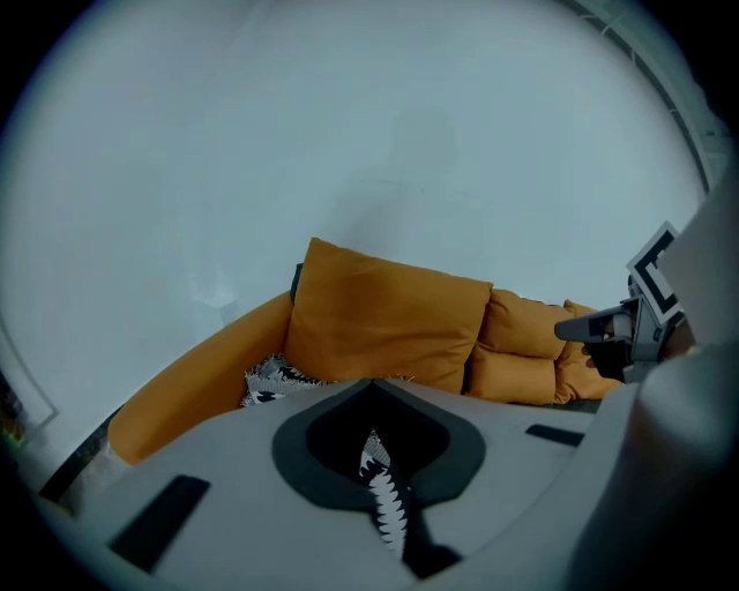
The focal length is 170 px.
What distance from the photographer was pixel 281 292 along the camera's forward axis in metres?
0.681

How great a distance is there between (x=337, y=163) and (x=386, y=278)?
16.65 inches

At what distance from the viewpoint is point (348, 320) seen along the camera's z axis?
40.6 cm

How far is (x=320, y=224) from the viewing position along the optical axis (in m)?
0.566

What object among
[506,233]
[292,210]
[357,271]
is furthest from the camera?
[292,210]

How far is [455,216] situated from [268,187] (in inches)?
26.29

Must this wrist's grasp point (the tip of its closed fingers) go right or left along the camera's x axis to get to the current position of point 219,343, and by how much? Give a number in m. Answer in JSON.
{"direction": "left", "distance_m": 0.327}

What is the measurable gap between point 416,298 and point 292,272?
48.3 cm

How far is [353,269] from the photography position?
1.412ft

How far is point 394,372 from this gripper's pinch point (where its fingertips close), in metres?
0.299

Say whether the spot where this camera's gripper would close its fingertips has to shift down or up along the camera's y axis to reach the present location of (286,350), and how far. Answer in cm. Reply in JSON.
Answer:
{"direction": "down", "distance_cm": 10.4}

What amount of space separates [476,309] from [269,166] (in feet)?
2.709

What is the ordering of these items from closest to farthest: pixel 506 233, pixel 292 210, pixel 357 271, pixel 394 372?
1. pixel 394 372
2. pixel 357 271
3. pixel 506 233
4. pixel 292 210

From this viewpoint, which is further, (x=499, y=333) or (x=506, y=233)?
(x=506, y=233)

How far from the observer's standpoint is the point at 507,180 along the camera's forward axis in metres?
0.415

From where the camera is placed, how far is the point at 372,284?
409 millimetres

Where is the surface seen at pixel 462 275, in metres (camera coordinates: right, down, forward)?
(0.312, -0.066, 0.544)

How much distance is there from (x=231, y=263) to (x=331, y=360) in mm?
679

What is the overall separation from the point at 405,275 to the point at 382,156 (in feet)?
1.285

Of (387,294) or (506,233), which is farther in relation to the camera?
(506,233)

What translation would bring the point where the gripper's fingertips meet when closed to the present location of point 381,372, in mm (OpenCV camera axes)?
(21, 124, 271)

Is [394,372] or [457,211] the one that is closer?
[394,372]

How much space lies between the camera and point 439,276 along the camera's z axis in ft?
1.363

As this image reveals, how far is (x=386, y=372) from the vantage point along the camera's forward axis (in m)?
0.380

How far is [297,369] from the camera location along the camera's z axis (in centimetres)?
45.2

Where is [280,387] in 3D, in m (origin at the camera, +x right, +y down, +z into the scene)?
(-0.208, 0.217, 0.357)

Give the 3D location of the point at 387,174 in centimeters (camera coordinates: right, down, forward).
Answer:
(5.7, -37.4, 48.2)
